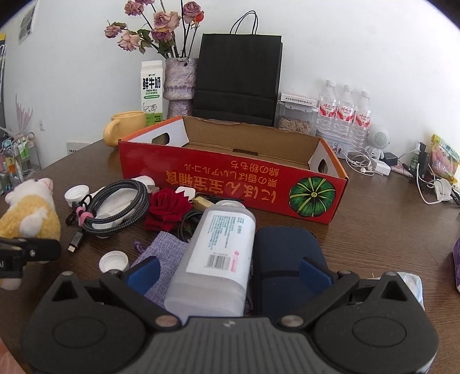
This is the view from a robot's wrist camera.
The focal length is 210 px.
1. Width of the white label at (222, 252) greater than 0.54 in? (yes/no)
yes
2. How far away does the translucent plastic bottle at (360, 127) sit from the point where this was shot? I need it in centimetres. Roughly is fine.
56 cm.
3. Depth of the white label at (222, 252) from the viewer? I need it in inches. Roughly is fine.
Roughly 5 in from the viewpoint.
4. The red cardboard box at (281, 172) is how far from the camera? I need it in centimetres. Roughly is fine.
The depth is 25 cm.
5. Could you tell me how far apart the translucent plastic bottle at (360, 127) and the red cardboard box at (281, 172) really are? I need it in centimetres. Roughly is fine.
Approximately 52 cm.
